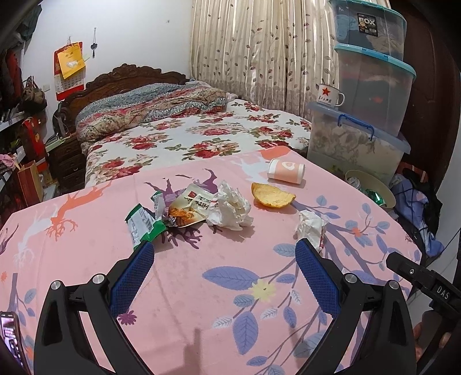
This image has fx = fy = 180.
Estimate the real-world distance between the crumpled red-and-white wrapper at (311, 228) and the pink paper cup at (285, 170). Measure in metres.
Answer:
They're about 0.203 m apart.
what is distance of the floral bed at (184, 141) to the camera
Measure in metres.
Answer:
Roughly 0.839 m from the viewpoint.
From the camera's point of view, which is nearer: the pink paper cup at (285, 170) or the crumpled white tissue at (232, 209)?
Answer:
The crumpled white tissue.
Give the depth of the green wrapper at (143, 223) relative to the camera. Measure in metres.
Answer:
Maybe 0.258 m.
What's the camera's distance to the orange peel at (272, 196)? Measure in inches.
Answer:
13.8 in or so.
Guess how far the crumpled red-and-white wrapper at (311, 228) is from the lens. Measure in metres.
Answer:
The camera is 0.227 m from the crumpled red-and-white wrapper at (311, 228).
